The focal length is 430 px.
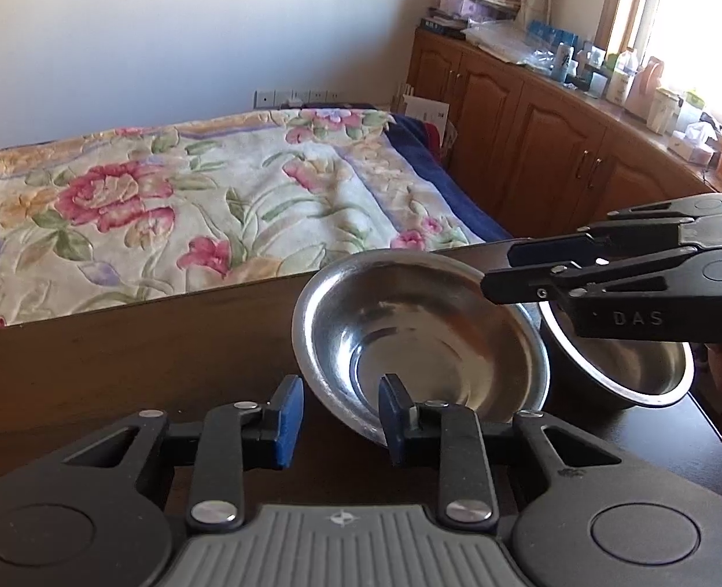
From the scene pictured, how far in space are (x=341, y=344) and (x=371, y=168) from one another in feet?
2.747

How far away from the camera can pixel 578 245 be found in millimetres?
203

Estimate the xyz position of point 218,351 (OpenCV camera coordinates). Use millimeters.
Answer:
(-76, 31, 221)

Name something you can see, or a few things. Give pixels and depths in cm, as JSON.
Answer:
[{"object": "shallow steel bowl", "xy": [415, 342], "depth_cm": 21.3}, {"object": "deeper steel bowl", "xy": [623, 371], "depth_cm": 25.7}, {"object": "floral blanket", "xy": [155, 209], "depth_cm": 73.6}, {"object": "dark wooden table", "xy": [80, 377], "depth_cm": 18.9}]

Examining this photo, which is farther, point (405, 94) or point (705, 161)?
point (405, 94)

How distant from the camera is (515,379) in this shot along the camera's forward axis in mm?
195

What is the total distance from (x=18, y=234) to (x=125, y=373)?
0.679 m

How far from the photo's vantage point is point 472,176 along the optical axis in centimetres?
166.3

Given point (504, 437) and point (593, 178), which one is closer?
point (504, 437)

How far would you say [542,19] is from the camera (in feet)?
4.716

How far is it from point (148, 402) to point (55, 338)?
0.076 meters

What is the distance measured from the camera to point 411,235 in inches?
31.79

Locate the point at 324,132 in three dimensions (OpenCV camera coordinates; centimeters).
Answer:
(-9.4, -41.9, 106.5)

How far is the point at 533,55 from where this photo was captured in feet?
4.238

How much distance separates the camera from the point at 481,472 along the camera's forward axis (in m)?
0.071

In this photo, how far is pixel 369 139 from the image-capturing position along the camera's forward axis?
3.515ft

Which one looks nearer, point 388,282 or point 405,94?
point 388,282

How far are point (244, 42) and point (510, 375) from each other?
70.21 inches
